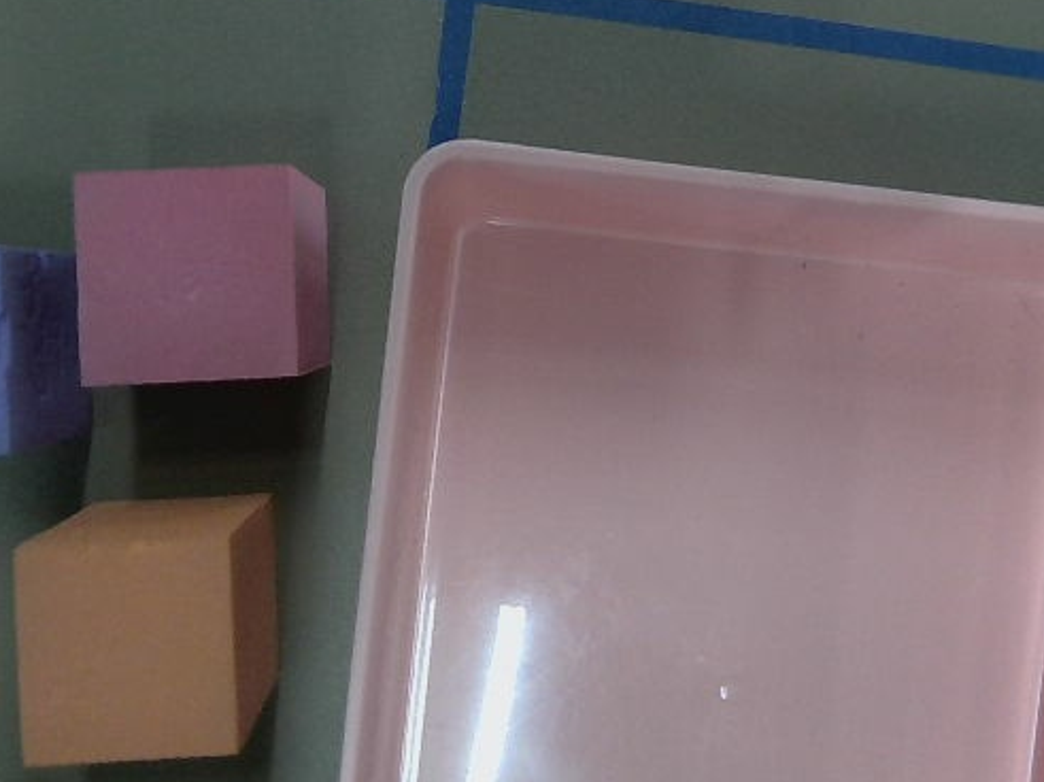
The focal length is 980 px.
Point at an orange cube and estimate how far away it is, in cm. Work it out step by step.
Location: (143, 600)
Edge pixels: (17, 636), (276, 624)
Span in pixels = √((276 - 17)² + (636 - 624)²) = 259 px
Physical span ≈ 7.7 cm
Depth = focal length · physical span / span in pixels = 980 · 7.7 / 259 = 29.1 cm
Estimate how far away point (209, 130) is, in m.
0.33
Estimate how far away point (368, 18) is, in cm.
33.7
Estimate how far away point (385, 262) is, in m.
0.34
